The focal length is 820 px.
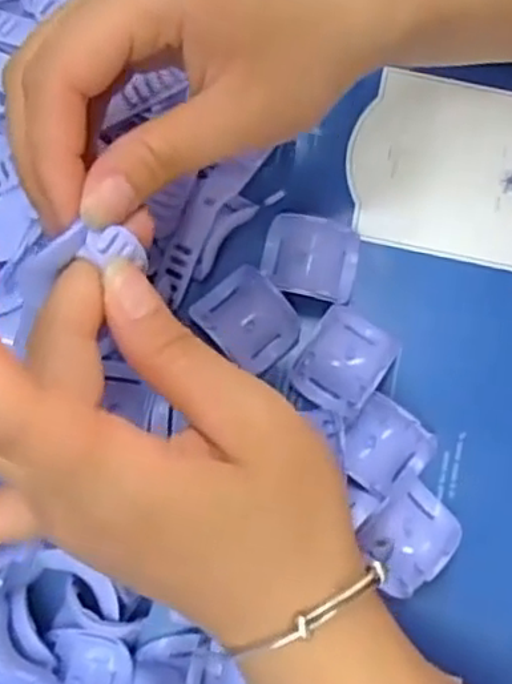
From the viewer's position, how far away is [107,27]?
0.207m

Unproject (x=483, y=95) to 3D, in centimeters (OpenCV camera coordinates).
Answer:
(9.8, -10.6, 33.6)

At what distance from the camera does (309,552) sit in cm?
21.6

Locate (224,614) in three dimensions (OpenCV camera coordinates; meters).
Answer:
(-0.008, 0.070, 0.223)

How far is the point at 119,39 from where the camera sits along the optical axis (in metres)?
0.210

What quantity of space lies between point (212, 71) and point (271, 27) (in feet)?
0.070

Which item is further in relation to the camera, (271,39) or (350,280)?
(350,280)

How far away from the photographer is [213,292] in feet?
1.059

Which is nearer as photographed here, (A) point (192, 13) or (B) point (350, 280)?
(A) point (192, 13)

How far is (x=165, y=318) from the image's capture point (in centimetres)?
23.0

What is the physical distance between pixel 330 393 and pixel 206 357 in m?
0.100

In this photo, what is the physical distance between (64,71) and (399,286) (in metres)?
0.168

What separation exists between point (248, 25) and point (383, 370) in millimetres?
140

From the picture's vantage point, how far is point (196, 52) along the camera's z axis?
22.7 cm

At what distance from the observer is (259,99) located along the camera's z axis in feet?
0.750

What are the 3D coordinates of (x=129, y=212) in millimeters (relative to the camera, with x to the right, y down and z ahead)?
(-36, -37, 232)

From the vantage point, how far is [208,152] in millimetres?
232

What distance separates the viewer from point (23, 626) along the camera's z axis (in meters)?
0.290

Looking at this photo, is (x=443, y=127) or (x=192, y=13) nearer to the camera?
(x=192, y=13)

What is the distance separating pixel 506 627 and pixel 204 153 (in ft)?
0.674
